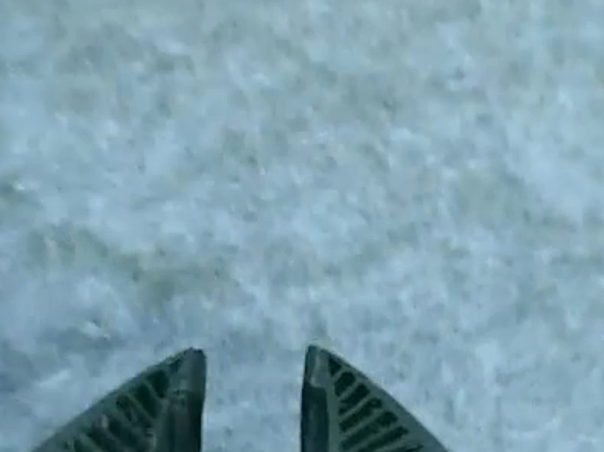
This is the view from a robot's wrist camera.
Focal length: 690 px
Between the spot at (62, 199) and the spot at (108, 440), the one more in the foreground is the spot at (108, 440).
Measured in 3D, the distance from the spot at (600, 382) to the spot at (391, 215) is 2.1in.
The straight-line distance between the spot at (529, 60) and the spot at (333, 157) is 2.0in.
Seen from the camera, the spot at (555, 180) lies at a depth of 6.1in.
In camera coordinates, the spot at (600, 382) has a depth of 5.7in.
